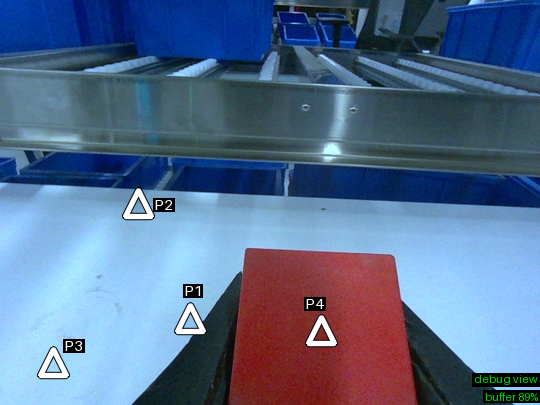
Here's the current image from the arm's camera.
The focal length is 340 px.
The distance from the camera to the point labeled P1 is 35.0 centimeters.
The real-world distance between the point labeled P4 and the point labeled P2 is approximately 48.2 centimeters.
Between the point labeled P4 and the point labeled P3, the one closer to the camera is the point labeled P4.
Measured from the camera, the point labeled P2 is 50.0 centimeters away.
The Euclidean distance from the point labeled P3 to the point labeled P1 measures 12.5 centimeters.
